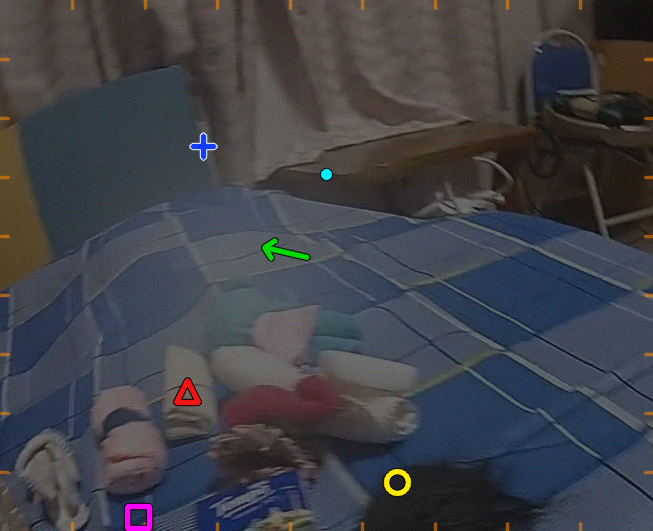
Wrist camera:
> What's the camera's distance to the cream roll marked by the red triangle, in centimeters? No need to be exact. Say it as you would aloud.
Forty-three centimetres
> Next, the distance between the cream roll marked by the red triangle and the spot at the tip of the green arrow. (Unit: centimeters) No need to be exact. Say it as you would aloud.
Thirty-two centimetres
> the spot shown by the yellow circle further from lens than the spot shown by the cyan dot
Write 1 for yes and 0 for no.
0
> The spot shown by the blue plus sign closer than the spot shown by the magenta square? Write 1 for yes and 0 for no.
0
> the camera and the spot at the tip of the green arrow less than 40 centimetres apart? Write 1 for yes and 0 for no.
0
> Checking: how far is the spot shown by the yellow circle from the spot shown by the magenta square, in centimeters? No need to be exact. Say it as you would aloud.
Twenty centimetres
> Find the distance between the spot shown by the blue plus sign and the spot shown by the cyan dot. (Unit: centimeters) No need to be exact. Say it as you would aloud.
Twenty-nine centimetres
